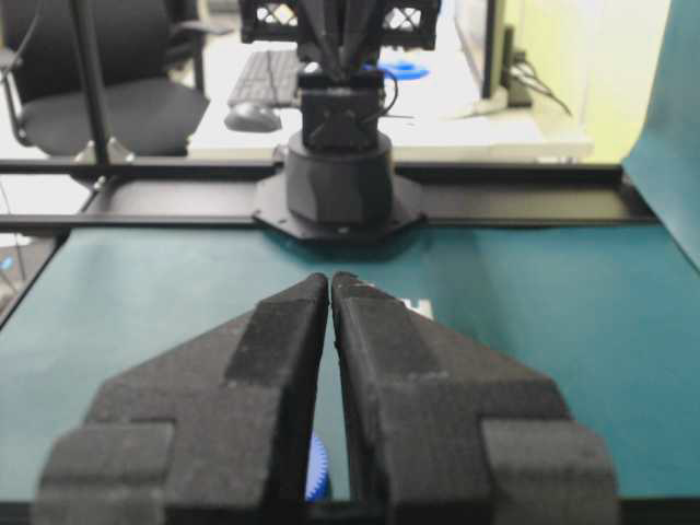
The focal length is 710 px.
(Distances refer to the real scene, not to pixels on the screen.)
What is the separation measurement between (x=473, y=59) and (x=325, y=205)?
28.31 inches

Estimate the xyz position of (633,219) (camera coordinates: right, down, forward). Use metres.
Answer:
(0.337, -0.063, 0.831)

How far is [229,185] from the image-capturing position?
35.75 inches

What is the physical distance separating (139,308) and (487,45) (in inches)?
30.99

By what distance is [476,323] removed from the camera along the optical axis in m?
0.651

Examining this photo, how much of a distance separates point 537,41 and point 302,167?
1646 mm

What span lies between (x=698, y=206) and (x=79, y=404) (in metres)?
0.636

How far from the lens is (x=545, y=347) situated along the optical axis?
62.1cm

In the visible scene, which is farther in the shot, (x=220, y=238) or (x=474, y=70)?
(x=474, y=70)

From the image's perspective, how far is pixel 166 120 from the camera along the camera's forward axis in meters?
1.849

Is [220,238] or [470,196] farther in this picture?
[470,196]

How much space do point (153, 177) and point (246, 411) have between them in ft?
2.898

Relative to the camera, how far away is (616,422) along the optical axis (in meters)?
0.541

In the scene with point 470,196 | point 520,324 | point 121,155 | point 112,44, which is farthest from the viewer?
point 112,44

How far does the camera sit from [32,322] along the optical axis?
2.134 feet

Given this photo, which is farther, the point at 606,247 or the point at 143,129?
the point at 143,129

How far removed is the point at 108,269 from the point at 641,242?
575 millimetres

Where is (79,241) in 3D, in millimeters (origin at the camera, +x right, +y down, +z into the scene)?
(-292, -35, 778)

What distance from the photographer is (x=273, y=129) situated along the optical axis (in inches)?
44.28

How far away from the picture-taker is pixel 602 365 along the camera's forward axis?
0.599 m

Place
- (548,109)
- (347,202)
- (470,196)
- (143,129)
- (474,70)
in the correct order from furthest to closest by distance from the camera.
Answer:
(143,129)
(474,70)
(548,109)
(470,196)
(347,202)

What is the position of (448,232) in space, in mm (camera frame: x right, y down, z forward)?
(116, -46, 801)

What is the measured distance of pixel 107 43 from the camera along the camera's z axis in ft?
6.599
